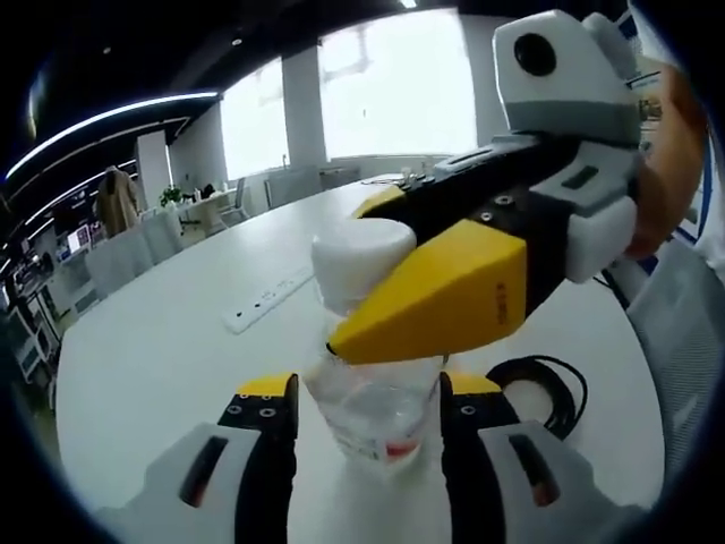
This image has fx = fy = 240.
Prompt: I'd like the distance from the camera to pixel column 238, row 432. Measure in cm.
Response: 5.6 centimetres.

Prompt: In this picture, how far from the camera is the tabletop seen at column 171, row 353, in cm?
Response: 24.3 centimetres.

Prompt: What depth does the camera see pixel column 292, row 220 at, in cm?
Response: 79.8 centimetres.

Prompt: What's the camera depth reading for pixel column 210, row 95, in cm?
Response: 270.3 centimetres.

